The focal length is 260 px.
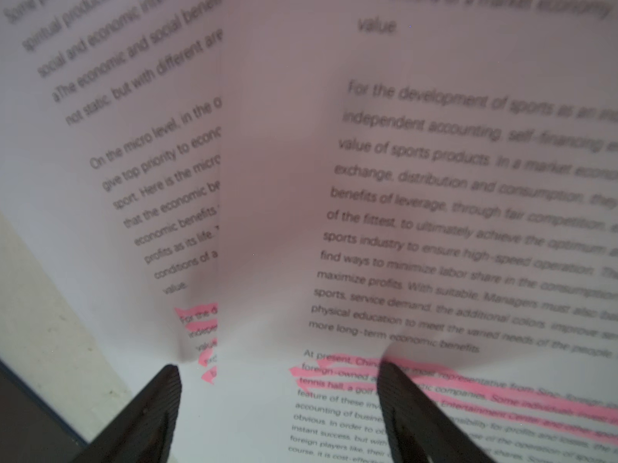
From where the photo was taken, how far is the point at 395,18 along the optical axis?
6.5 centimetres

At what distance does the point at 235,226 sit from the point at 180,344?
5.4 centimetres

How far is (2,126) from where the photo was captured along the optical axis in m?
0.068

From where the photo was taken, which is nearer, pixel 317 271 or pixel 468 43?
pixel 468 43

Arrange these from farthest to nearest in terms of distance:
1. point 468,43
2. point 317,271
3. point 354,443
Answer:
1. point 354,443
2. point 317,271
3. point 468,43

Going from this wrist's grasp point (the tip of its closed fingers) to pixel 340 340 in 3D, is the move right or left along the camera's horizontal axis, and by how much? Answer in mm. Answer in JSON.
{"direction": "right", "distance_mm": 24}

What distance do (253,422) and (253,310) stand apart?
2.26 inches

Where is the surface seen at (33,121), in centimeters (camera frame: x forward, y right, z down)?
(6.8, -8.3, -3.1)

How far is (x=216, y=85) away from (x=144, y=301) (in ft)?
0.251

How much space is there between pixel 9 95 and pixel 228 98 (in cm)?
6.6

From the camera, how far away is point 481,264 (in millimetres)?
89

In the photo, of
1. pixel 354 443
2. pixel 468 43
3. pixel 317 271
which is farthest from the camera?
pixel 354 443

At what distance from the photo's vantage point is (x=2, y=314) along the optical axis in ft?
0.303

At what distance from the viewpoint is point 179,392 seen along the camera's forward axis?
90 mm

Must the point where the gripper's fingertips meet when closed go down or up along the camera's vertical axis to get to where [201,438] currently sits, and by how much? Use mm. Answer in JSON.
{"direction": "down", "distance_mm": 43}

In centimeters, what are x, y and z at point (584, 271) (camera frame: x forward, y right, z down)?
(9.0, 8.2, 1.1)

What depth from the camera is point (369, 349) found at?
101 mm

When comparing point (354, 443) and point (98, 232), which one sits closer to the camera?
point (98, 232)

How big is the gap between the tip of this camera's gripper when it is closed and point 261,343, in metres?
0.012

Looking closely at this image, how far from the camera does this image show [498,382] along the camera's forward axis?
4.19 inches

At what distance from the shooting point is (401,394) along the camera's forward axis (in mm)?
81

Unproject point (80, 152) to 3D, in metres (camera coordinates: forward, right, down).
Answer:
(0.072, -0.071, -0.023)

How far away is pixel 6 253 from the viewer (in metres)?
0.083

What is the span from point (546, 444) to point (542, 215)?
95 millimetres

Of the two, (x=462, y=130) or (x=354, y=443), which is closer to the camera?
(x=462, y=130)

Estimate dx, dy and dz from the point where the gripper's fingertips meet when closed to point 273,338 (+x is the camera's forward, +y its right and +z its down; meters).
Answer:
(0.005, -0.001, -0.012)

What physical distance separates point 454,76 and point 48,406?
20.4 cm
